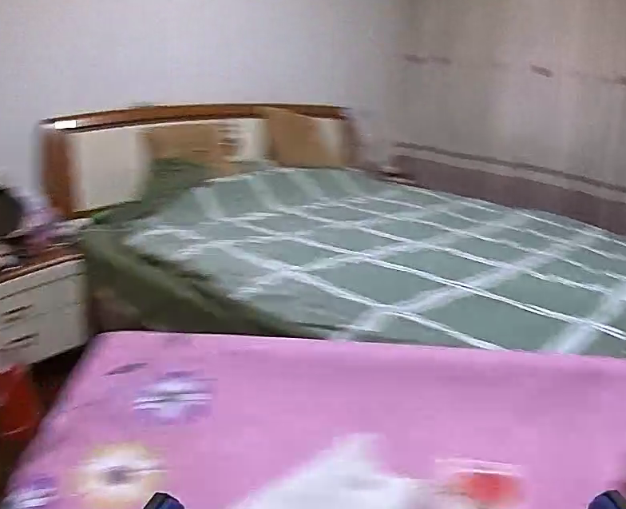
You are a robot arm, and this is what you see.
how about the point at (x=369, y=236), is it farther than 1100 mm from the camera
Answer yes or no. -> Yes
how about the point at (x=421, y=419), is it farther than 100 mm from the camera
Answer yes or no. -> Yes
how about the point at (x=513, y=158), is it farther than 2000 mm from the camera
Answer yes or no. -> Yes
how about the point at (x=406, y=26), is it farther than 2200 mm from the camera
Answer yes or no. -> Yes
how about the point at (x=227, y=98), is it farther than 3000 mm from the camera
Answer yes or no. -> No
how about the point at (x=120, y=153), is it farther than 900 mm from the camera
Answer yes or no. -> Yes
